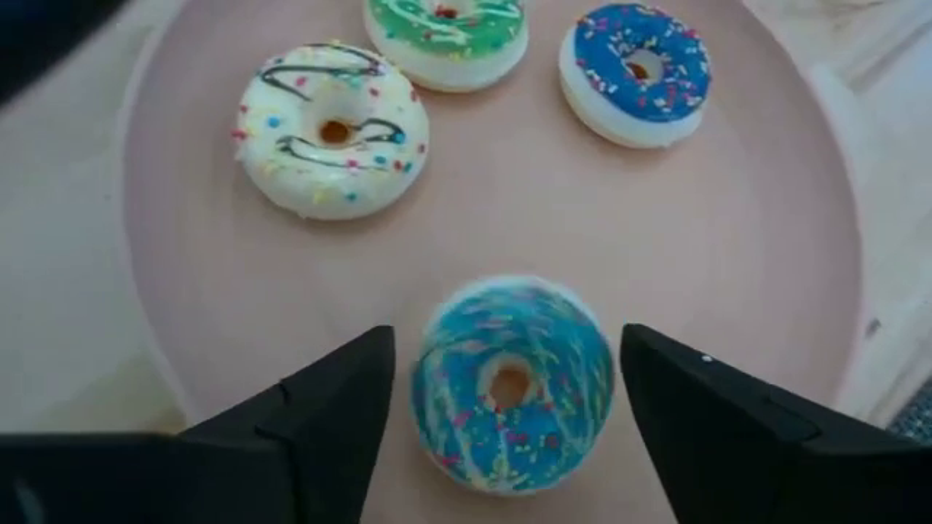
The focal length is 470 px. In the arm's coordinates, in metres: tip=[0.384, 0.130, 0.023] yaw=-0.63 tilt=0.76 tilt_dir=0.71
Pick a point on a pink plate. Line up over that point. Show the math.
Pink plate: at (757, 291)
Spot straight below the gripper: (512, 349)
Gap right in the image: about 0.077 m
Gap up in the image: about 0.022 m
Image right, in the arm's axes = (cos(yaw), sin(yaw)) = (cos(-0.63), sin(-0.63)) = (0.808, -0.589)
Image up, in the arm's axes = (-sin(yaw), cos(yaw)) = (0.589, 0.808)
Move = gap right * image right + gap up * image up = 0.077 * (0.808, -0.589) + 0.022 * (0.589, 0.808) = (0.075, -0.028) m
Goal = tip + move = (0.384, 0.130) + (0.075, -0.028) = (0.459, 0.102) m
Length of the move = sqrt(0.075^2 + (-0.028)^2) = 0.080 m
Lined up before the move (within 0.02 m)? 0.080 >= 0.02, so no
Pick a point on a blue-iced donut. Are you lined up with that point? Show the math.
Blue-iced donut: at (508, 386)
Spot straight below the gripper: (512, 349)
Gap right in the image: about -0.001 m
Gap up in the image: about -0.008 m
Image right, in the arm's axes = (cos(yaw), sin(yaw)) = (cos(-0.63), sin(-0.63)) = (0.808, -0.589)
Image up, in the arm's axes = (-sin(yaw), cos(yaw)) = (0.589, 0.808)
Move = gap right * image right + gap up * image up = -0.001 * (0.808, -0.589) + (-0.008) * (0.589, 0.808) = (-0.006, -0.006) m
Goal = tip + move = (0.384, 0.130) + (-0.006, -0.006) = (0.378, 0.124) m
Length of the move = sqrt((-0.006)^2 + (-0.006)^2) = 0.008 m
Lined up (within 0.02 m)? 0.008 < 0.02, so yes
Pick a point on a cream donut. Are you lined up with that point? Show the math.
Cream donut: at (334, 130)
Spot straight below the gripper: (512, 349)
Gap right in the image: about -0.046 m
Gap up in the image: about 0.053 m
Image right, in the arm's axes = (cos(yaw), sin(yaw)) = (cos(-0.63), sin(-0.63)) = (0.808, -0.589)
Image up, in the arm's axes = (-sin(yaw), cos(yaw)) = (0.589, 0.808)
Move = gap right * image right + gap up * image up = -0.046 * (0.808, -0.589) + 0.053 * (0.589, 0.808) = (-0.006, 0.070) m
Goal = tip + move = (0.384, 0.130) + (-0.006, 0.070) = (0.378, 0.200) m
Length of the move = sqrt((-0.006)^2 + 0.070^2) = 0.070 m
Lined up (within 0.02 m)? 0.070 >= 0.02, so no
